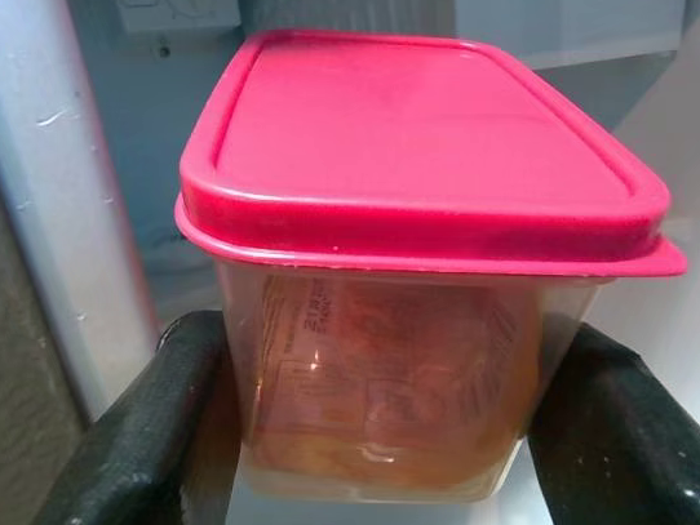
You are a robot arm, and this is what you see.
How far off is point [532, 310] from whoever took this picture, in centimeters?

7.1

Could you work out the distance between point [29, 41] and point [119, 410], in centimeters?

5.7

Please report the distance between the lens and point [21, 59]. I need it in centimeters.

7.9

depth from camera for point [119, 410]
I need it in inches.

2.5

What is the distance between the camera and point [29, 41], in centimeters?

7.9

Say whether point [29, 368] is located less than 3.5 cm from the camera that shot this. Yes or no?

no

